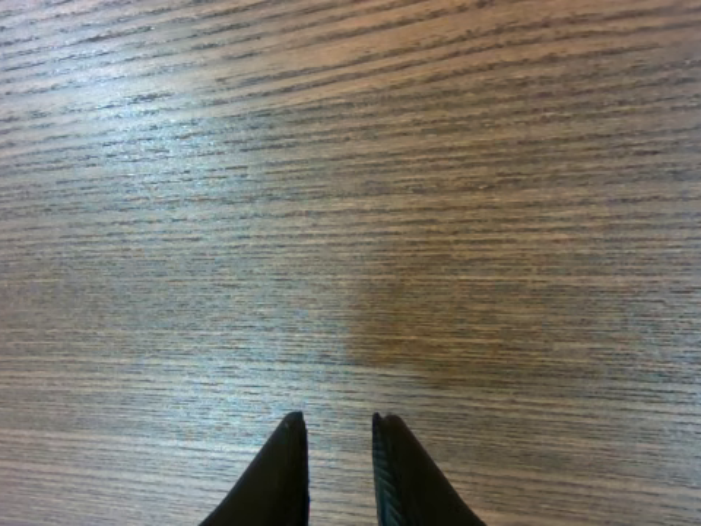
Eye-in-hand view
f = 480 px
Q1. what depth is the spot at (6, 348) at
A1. About 13.6 cm.

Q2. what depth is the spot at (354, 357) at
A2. About 11.0 cm.

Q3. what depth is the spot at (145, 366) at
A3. About 12.6 cm.

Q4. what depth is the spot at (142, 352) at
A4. About 12.5 cm.

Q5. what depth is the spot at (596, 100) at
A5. About 8.4 cm.

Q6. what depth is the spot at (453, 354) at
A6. About 10.4 cm.

